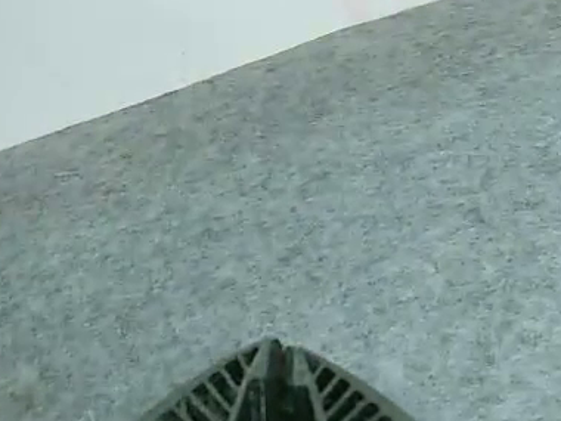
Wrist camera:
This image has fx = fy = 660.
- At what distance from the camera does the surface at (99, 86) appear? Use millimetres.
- That's 449 millimetres.
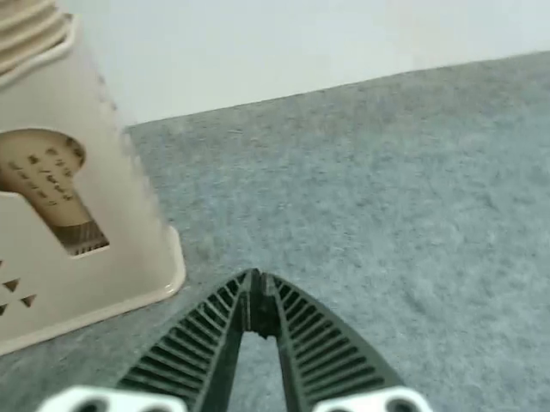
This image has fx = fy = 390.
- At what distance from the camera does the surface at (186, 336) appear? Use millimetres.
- That's 95 millimetres.
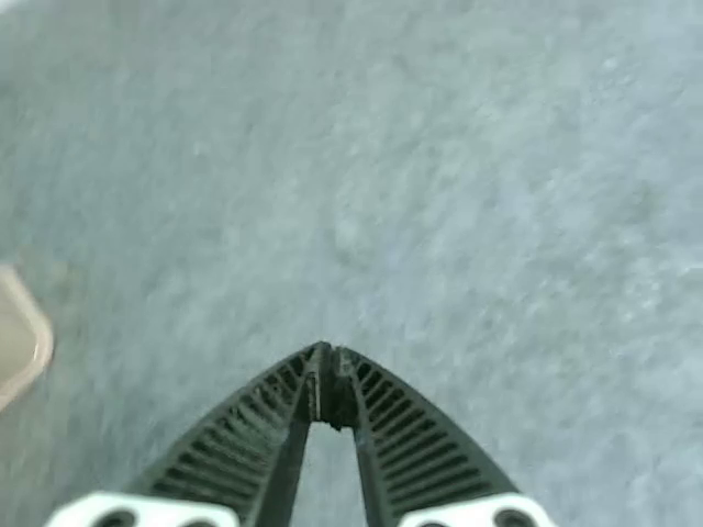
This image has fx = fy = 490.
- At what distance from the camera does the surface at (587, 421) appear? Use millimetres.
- That's 186 millimetres.
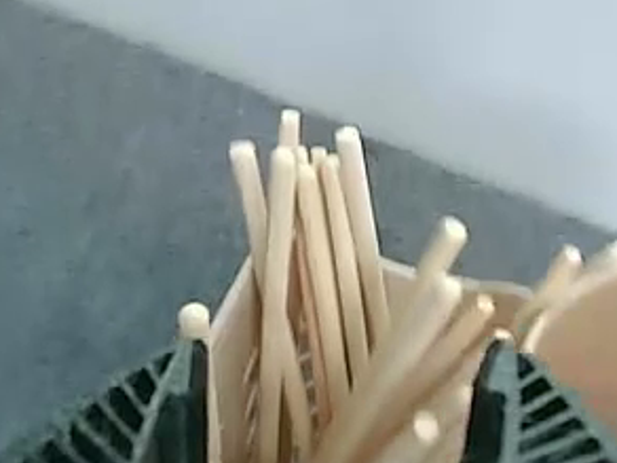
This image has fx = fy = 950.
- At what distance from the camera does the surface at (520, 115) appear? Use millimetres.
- That's 456 millimetres.
